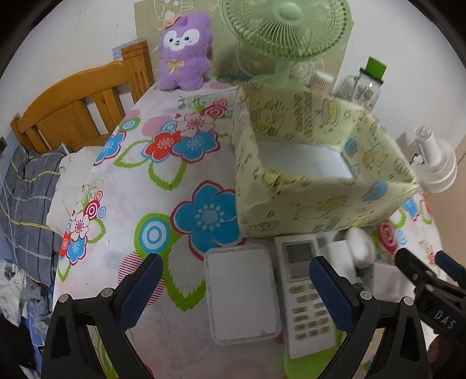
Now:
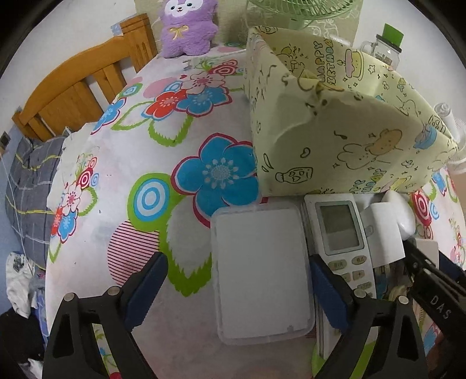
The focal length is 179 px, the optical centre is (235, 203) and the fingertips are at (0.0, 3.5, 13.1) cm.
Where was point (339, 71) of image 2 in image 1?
[316, 120]
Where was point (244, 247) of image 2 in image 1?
[228, 277]
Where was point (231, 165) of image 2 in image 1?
[218, 210]
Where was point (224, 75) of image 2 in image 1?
[215, 118]
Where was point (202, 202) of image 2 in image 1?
[196, 240]
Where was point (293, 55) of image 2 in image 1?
[275, 108]
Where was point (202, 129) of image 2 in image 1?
[195, 175]
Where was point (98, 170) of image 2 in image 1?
[105, 203]
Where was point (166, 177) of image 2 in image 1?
[166, 217]
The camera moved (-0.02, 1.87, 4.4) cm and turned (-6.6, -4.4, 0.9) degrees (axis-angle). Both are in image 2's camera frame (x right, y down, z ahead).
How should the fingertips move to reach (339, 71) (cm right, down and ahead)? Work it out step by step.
Match in image 1: (316, 120)
Lens distortion: too large to triangulate
Depth by eye ≈ 14.5 cm
Right of the camera ≈ 12.8 cm
Down from the camera ≈ -16.1 cm
Offset = (right, down, depth) - fingertips = (12.8, -16.1, 14.5) - (0.0, 3.5, 13.1) = (12.8, -19.6, 1.4) cm
Would closing now pinch that exact spot? no
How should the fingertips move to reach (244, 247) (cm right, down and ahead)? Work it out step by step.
Match in image 1: (228, 277)
Lens distortion: small
Without the rotation = (228, 277) rotated by (6.6, 4.4, -0.9) degrees = (243, 254)
Shift in y = 254 - 247 = 7 px, too small to triangulate
Depth by eye ≈ 10.3 cm
Right of the camera = (x - centre x) · depth / focal length = (244 - 235) · 10.3 / 179 = 0.5 cm
Down from the camera = (y - centre y) · depth / focal length = (247 - 203) · 10.3 / 179 = 2.5 cm
Offset = (right, down, depth) - fingertips = (0.5, 2.5, 10.3) - (0.0, 3.5, 13.1) = (0.5, -1.0, -2.8) cm
Would closing now pinch that exact spot? maybe
